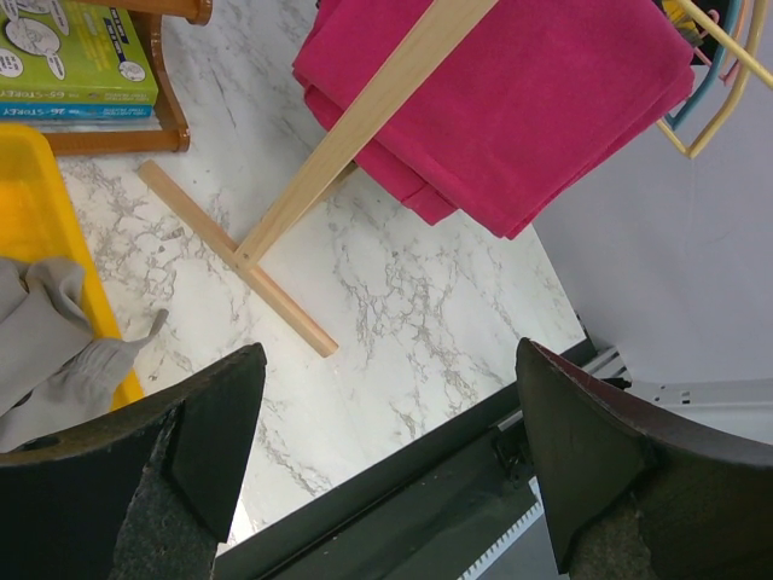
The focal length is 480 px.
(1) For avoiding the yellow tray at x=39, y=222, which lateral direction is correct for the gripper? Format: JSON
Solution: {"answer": "right"}
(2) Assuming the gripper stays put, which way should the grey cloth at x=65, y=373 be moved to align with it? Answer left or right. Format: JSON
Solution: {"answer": "right"}
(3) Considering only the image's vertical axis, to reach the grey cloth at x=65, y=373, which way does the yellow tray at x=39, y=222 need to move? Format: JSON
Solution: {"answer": "down"}
